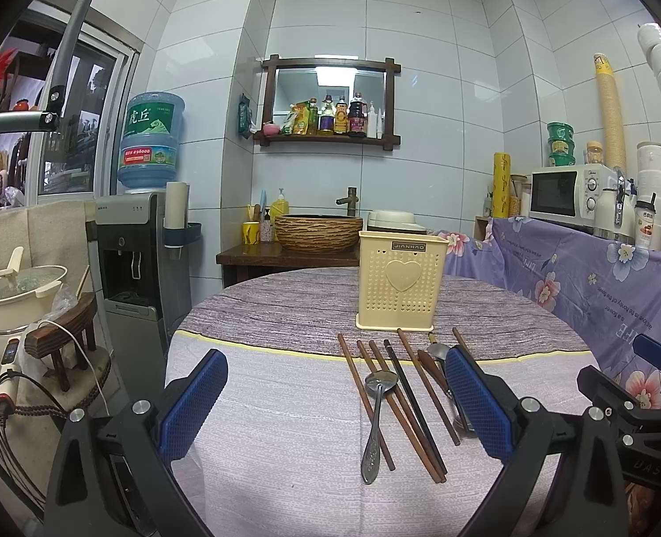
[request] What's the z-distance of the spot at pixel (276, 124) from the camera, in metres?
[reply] 1.344
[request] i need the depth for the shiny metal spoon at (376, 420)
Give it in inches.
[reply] 9.1
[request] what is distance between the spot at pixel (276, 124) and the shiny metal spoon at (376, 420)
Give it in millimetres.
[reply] 1508
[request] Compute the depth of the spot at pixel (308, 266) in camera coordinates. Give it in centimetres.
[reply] 101.5
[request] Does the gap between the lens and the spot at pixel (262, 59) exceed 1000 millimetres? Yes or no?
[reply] yes
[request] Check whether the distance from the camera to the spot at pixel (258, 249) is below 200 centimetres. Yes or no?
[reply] yes
